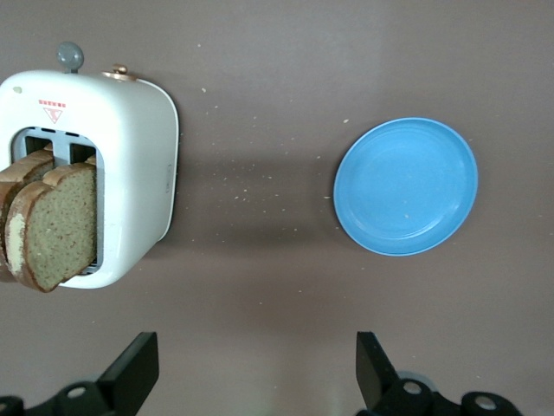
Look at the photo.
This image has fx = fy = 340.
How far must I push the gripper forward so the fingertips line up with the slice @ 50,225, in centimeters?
13 cm
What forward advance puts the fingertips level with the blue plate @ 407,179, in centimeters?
32 cm
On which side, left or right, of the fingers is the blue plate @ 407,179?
Right
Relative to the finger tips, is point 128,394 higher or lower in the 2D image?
Lower
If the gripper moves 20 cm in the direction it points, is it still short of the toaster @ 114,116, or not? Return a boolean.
False
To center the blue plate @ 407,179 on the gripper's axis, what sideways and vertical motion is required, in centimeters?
19 cm to the right, 8 cm up
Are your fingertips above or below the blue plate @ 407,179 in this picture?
Below
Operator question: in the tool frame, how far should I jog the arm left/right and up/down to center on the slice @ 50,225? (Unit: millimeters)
188 mm to the left, 39 mm up
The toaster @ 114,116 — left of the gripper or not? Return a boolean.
True
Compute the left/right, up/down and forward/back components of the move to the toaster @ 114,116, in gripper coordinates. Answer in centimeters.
14 cm to the left, 14 cm up, 16 cm forward
